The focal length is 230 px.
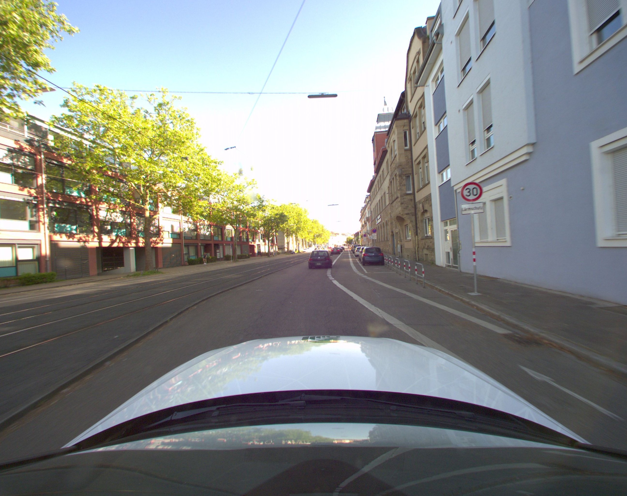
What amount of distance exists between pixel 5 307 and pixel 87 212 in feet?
60.1

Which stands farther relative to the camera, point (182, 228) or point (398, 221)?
point (182, 228)

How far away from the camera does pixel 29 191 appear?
17.3 m

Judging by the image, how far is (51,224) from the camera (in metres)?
18.9

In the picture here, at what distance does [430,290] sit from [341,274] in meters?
5.51

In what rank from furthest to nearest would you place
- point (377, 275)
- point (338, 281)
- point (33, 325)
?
1. point (377, 275)
2. point (338, 281)
3. point (33, 325)

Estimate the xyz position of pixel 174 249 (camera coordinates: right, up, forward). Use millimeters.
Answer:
(-19309, -369, 31527)

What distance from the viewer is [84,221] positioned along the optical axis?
21.0 metres

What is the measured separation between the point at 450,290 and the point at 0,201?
2730cm

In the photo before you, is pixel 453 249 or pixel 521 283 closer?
pixel 521 283

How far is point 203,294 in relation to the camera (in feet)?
25.4

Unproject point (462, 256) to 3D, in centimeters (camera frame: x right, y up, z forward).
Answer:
(694, -47, 1127)

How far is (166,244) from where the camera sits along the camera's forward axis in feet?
98.6

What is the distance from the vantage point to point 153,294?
8.46 m

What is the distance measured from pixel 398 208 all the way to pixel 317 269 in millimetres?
9294

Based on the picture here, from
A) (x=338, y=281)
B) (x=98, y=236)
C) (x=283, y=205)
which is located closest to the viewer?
(x=338, y=281)

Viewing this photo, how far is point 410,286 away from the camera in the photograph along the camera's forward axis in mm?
8535

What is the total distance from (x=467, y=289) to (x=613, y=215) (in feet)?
11.1

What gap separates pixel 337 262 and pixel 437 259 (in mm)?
9320

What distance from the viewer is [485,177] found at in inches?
352

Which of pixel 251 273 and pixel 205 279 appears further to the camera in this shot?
pixel 251 273

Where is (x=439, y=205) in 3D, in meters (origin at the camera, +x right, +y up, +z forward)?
(7.06, 2.35, 13.59)

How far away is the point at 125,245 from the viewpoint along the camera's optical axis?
80.6ft
